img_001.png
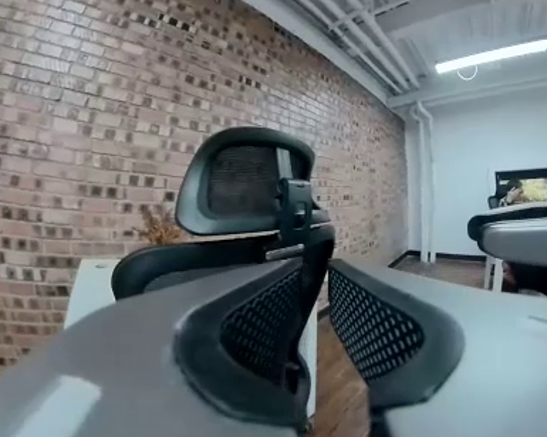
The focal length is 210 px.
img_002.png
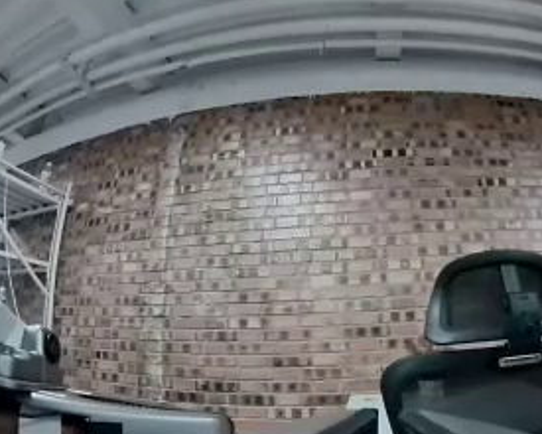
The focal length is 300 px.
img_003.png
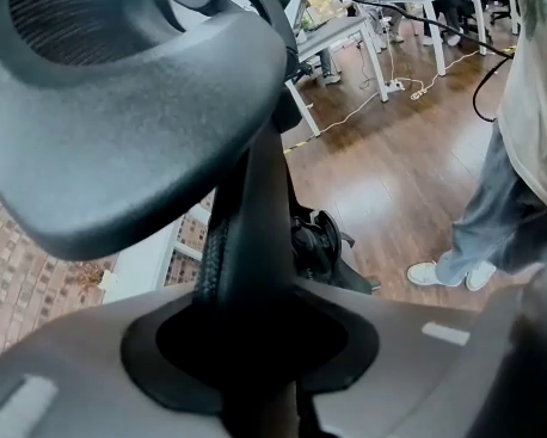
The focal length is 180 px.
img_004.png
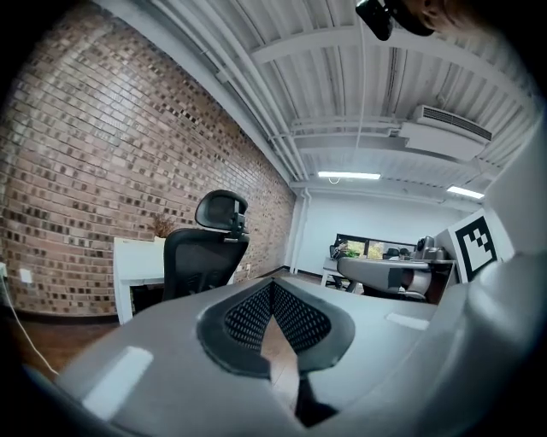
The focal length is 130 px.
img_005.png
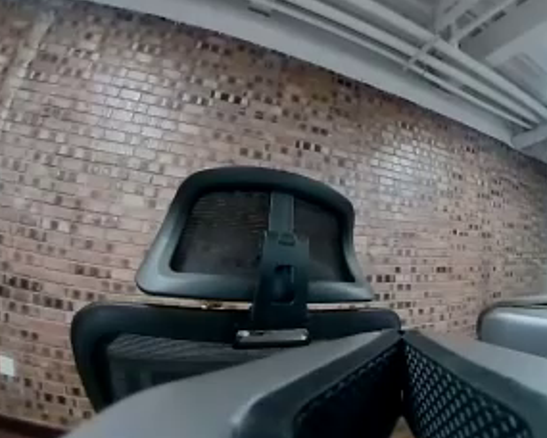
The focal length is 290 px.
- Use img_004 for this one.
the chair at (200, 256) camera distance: 49.9 cm
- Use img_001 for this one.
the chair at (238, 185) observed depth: 36.1 cm
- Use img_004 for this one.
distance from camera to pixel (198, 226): 123.0 cm
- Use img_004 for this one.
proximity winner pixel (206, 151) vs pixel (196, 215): pixel (196, 215)
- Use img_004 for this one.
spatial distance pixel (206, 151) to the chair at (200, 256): 116.5 cm
